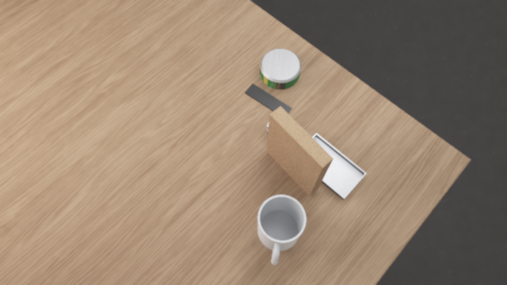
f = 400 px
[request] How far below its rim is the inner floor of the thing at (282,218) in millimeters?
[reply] about 85 mm
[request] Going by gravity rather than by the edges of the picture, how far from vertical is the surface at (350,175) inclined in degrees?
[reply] about 90 deg
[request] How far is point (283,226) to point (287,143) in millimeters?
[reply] about 160 mm
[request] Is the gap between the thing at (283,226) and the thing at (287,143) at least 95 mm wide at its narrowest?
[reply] no
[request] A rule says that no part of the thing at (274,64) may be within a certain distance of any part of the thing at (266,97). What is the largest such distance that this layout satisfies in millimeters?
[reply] about 13 mm
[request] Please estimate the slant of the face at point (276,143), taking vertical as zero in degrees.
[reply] about 0 deg
